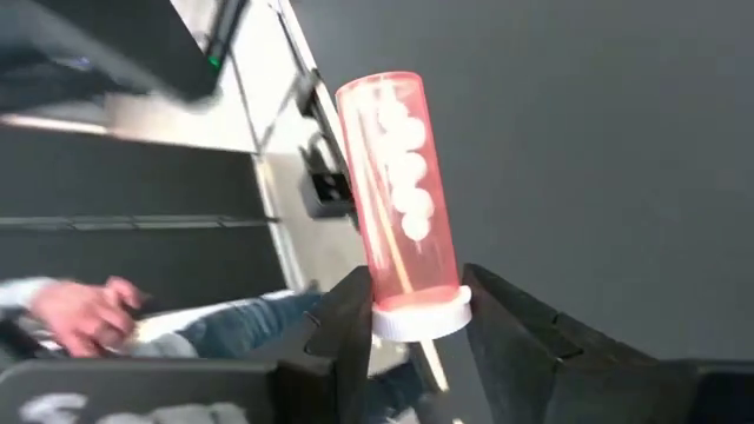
- Measure longest side of the red medicine bottle at column 396, row 201. Use centimetres. Round it.
- roughly 7 centimeters
- The red medicine bottle at column 396, row 201: how wide? Use centimetres. Round it.
- roughly 2 centimeters
- How far away does the red medicine bottle at column 396, row 201 sit from the point where this was shot? Use centimetres. Round it.
- roughly 10 centimeters
